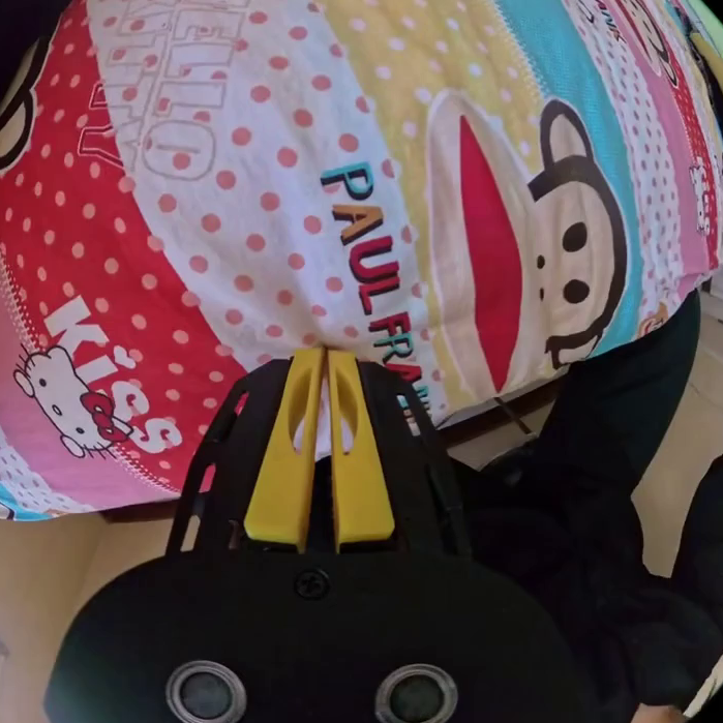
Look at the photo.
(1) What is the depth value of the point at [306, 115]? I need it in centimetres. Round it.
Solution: 9 cm from the camera.
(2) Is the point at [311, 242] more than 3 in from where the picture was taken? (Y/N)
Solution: Y
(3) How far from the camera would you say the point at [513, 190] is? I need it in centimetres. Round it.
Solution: The point at [513, 190] sits about 13 cm away.
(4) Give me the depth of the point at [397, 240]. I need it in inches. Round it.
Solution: The point at [397, 240] sits about 5 in away.
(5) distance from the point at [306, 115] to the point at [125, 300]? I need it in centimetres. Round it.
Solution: About 11 cm apart.
